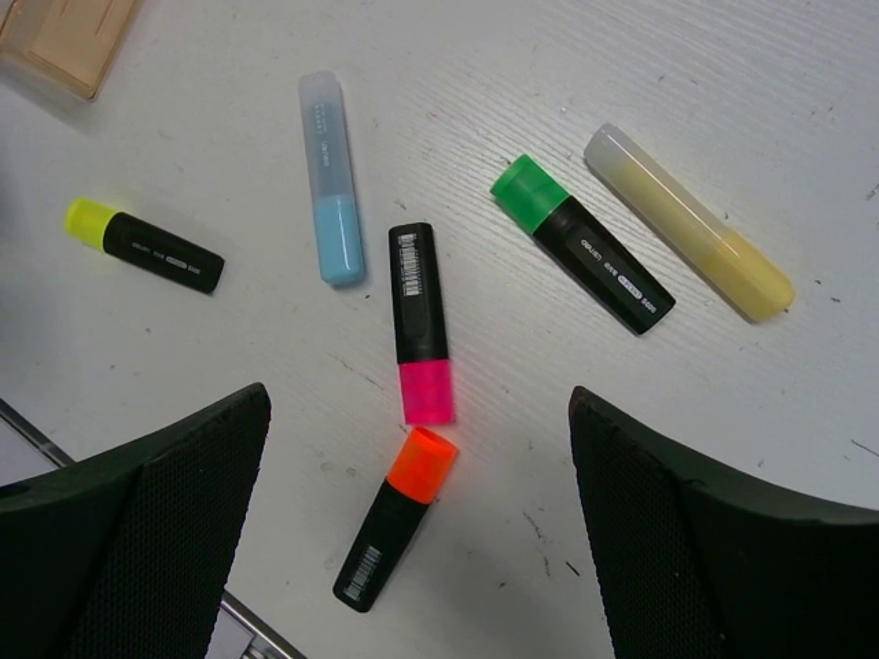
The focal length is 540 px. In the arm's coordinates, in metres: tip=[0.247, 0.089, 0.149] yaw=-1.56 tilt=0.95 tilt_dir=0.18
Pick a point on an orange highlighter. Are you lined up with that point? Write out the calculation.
Orange highlighter: at (407, 493)
Going straight down, the gripper lands at: (486, 379)
Gap right in the picture: about -0.040 m
Gap up in the picture: about -0.060 m
Picture right, in the arm's axes = (cos(yaw), sin(yaw)) = (cos(-1.56), sin(-1.56)) = (0.011, -1.000)
Picture up, in the arm's axes = (-sin(yaw), cos(yaw)) = (1.000, 0.011)
Move = gap right * picture right + gap up * picture up = -0.040 * (0.011, -1.000) + (-0.060) * (1.000, 0.011) = (-0.060, 0.039) m
New position = tip + move = (0.247, 0.089) + (-0.060, 0.039) = (0.187, 0.128) m
Distance to move = sqrt((-0.060)^2 + 0.039^2) = 0.072 m
Lined up (within 0.02 m)? 0.072 >= 0.02, so no
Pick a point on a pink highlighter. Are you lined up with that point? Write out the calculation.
Pink highlighter: at (419, 321)
Going straight down, the gripper lands at: (486, 379)
Gap right in the picture: about -0.034 m
Gap up in the picture: about 0.029 m
Picture right, in the arm's axes = (cos(yaw), sin(yaw)) = (cos(-1.56), sin(-1.56)) = (0.011, -1.000)
Picture up, in the arm's axes = (-sin(yaw), cos(yaw)) = (1.000, 0.011)
Move = gap right * picture right + gap up * picture up = -0.034 * (0.011, -1.000) + 0.029 * (1.000, 0.011) = (0.029, 0.034) m
New position = tip + move = (0.247, 0.089) + (0.029, 0.034) = (0.276, 0.123) m
Distance to move = sqrt(0.029^2 + 0.034^2) = 0.045 m
Lined up (within 0.02 m)? 0.045 >= 0.02, so no
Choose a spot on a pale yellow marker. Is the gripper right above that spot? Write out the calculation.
Pale yellow marker: at (749, 280)
Going straight down, the gripper lands at: (486, 379)
Gap right in the picture: about 0.122 m
Gap up in the picture: about 0.048 m
Picture right, in the arm's axes = (cos(yaw), sin(yaw)) = (cos(-1.56), sin(-1.56)) = (0.011, -1.000)
Picture up, in the arm's axes = (-sin(yaw), cos(yaw)) = (1.000, 0.011)
Move = gap right * picture right + gap up * picture up = 0.122 * (0.011, -1.000) + 0.048 * (1.000, 0.011) = (0.049, -0.121) m
New position = tip + move = (0.247, 0.089) + (0.049, -0.121) = (0.296, -0.032) m
Distance to move = sqrt(0.049^2 + (-0.121)^2) = 0.131 m
Lined up (within 0.02 m)? 0.131 >= 0.02, so no
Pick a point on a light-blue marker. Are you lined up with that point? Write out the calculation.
Light-blue marker: at (337, 225)
Going straight down, the gripper lands at: (486, 379)
Gap right in the picture: about -0.079 m
Gap up in the picture: about 0.081 m
Picture right, in the arm's axes = (cos(yaw), sin(yaw)) = (cos(-1.56), sin(-1.56)) = (0.011, -1.000)
Picture up, in the arm's axes = (-sin(yaw), cos(yaw)) = (1.000, 0.011)
Move = gap right * picture right + gap up * picture up = -0.079 * (0.011, -1.000) + 0.081 * (1.000, 0.011) = (0.080, 0.080) m
New position = tip + move = (0.247, 0.089) + (0.080, 0.080) = (0.327, 0.169) m
Distance to move = sqrt(0.080^2 + 0.080^2) = 0.113 m
Lined up (within 0.02 m)? 0.113 >= 0.02, so no
